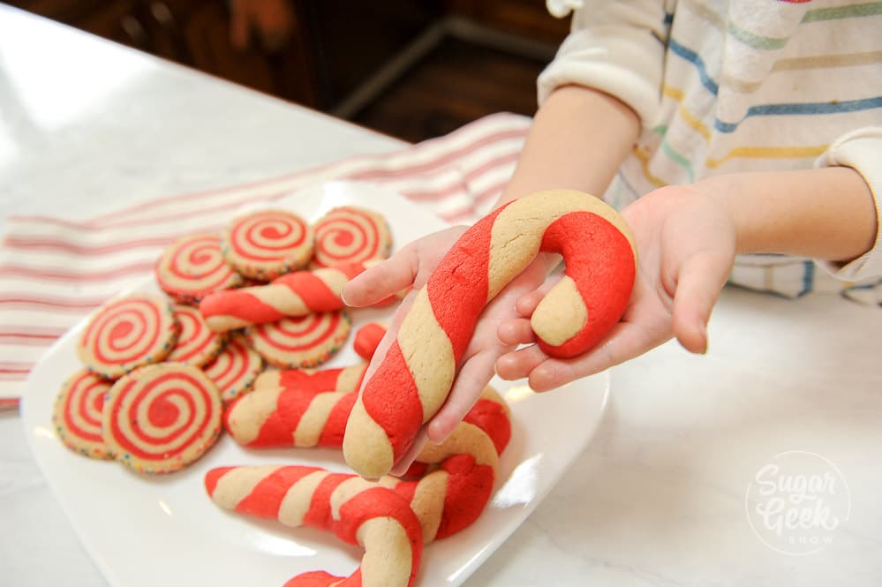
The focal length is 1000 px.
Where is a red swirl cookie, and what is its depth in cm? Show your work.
Position in the image: (162, 417)
Edge pixels: (104, 440), (219, 394)
Size in pixels = sqrt((219 - 104)^2 + (440 - 394)^2) = 124 px
Actual size ≈ 6.0 cm
Distance = focal length * actual size / size in pixels = 1000 * 6.0 / 124 = 48.4 cm
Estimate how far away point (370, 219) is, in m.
0.561
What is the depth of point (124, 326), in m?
0.514
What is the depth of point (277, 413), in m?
0.469
